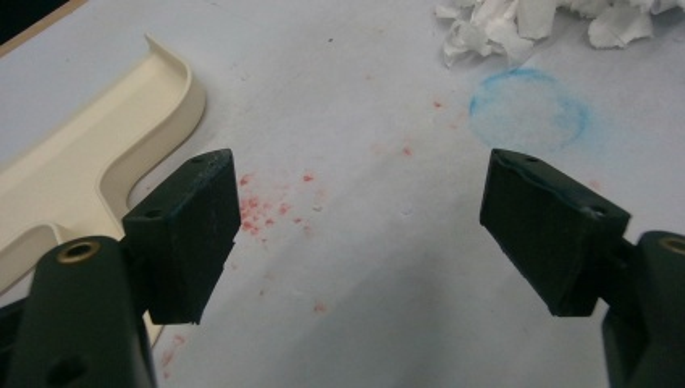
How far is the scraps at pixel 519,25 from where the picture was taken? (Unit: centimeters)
~17.2 centimeters
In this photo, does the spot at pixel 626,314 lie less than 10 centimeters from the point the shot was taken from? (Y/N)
Y
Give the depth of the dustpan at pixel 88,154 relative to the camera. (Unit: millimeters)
~210 millimeters
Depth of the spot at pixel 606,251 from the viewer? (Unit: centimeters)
~7.1 centimeters
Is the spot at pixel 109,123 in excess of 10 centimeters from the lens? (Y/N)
Y
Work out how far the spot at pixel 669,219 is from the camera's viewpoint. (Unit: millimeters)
~116 millimeters
